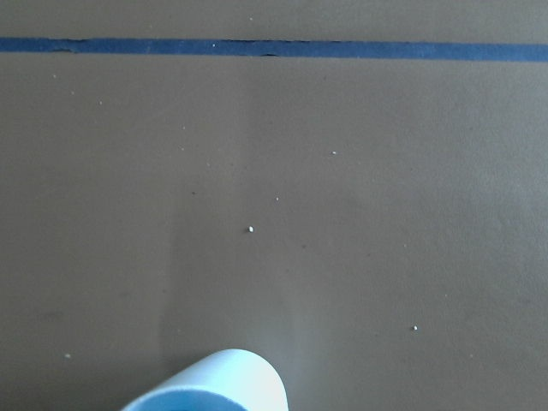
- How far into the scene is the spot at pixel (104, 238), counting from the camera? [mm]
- 239 mm
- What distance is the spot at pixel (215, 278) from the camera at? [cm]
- 23.1 cm
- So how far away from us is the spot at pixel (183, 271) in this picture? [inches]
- 9.2 in
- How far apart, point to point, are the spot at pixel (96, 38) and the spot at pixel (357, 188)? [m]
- 0.187 m
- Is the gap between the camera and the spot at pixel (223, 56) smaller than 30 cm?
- yes
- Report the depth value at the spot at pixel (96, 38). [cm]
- 24.8 cm
